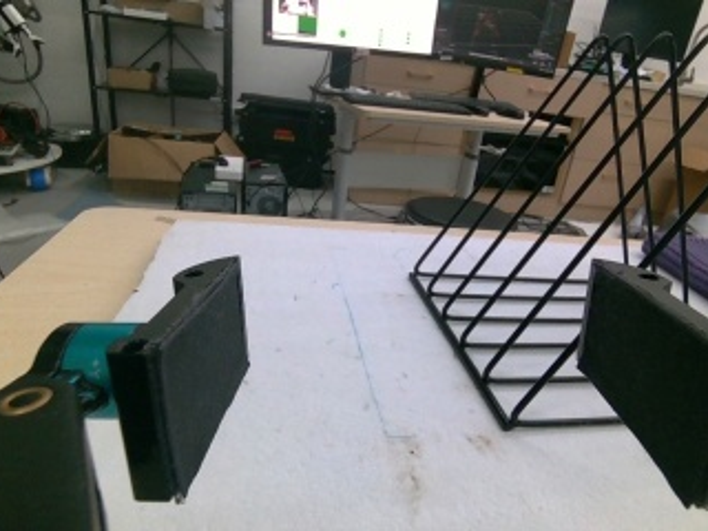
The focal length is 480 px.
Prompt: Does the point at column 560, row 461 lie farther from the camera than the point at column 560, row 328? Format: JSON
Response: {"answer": false}

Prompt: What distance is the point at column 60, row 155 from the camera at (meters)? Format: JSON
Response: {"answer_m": 2.78}

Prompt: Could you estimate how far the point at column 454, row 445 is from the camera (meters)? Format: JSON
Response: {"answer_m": 0.21}

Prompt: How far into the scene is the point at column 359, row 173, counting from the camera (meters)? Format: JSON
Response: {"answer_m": 1.98}

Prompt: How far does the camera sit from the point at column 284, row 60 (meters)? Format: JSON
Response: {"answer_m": 2.99}

